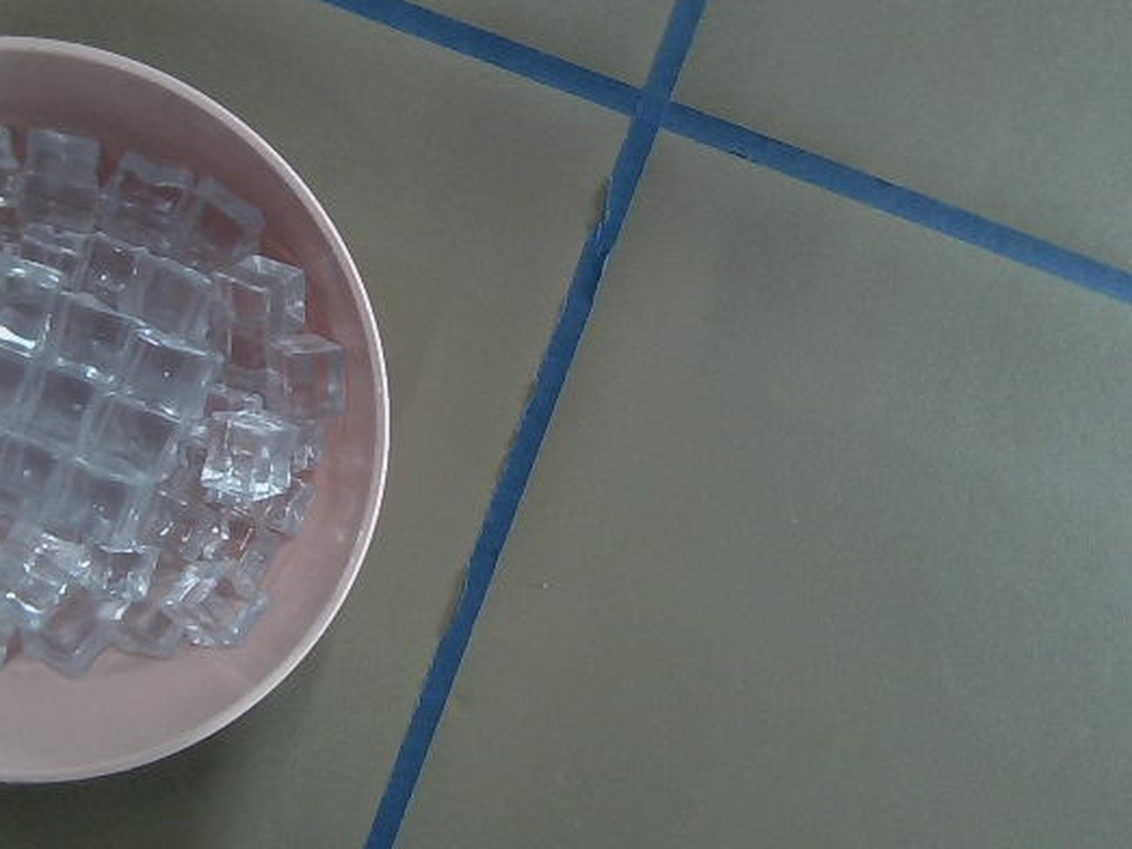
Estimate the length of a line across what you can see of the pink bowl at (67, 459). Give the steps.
Real size ≈ 20.1 cm
Opposite edges: (67, 44), (67, 778)
Size in the image = 778 - 44 = 734 px
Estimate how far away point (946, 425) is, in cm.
37.1
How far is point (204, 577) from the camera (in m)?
0.33
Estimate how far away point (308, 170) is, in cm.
36.0
